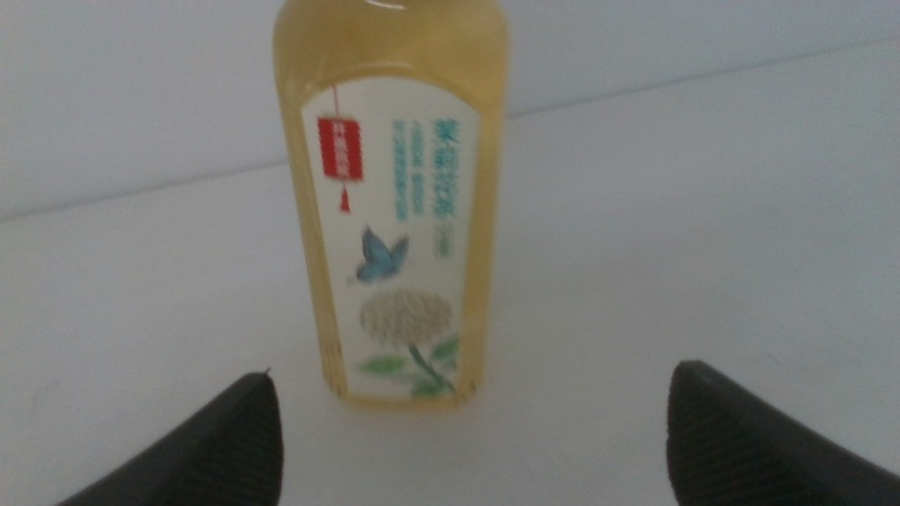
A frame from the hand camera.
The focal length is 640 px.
Is the fingertip distance to the bottle shorter than 0.05 m? (Y/N)
N

